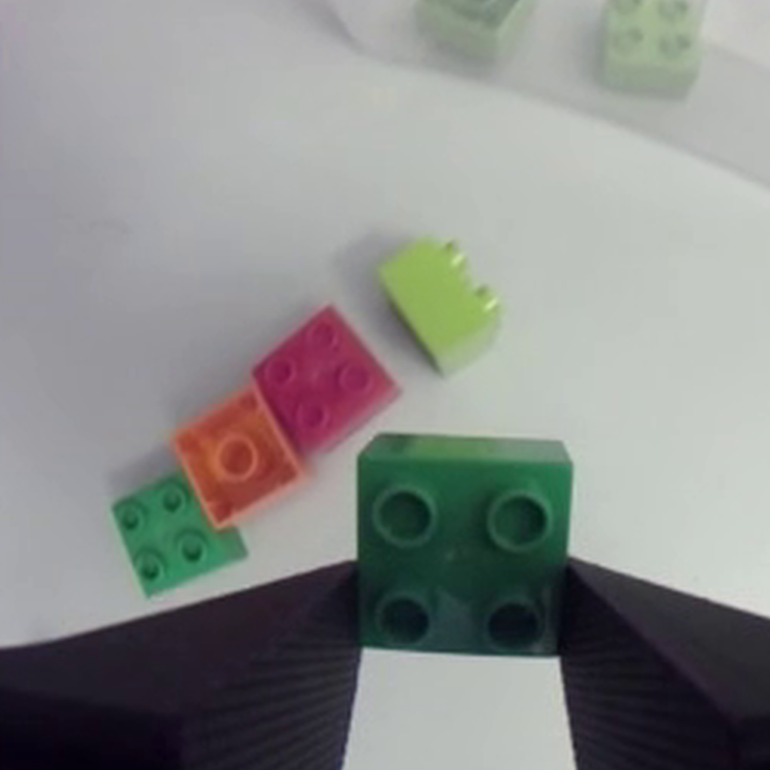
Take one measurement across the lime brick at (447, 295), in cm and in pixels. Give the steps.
Real span: about 2.3 cm
Edges: (404, 328), (473, 276)
Apparent span = sqrt((473 - 404)^2 + (328 - 276)^2) = 86 px
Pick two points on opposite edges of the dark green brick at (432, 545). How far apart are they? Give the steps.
Real span: about 2.9 cm
Edges: (358, 545), (568, 545)
Apparent span = 568 - 358 = 210 px
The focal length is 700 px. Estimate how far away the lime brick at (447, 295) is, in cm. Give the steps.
Distance from the camera = focal length * real span / apparent span = 700 * 2.3 / 86 = 18.7 cm
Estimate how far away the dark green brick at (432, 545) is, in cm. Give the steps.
Distance from the camera = focal length * real span / apparent span = 700 * 2.9 / 210 = 9.7 cm
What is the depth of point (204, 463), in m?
0.196
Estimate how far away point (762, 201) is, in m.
0.219
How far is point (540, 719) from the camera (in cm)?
20.1
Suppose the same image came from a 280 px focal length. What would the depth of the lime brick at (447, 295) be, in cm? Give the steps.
Distance from the camera = focal length * real span / apparent span = 280 * 2.3 / 86 = 7.5 cm
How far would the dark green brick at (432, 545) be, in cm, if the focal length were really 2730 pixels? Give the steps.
Distance from the camera = focal length * real span / apparent span = 2730 * 2.9 / 210 = 37.7 cm
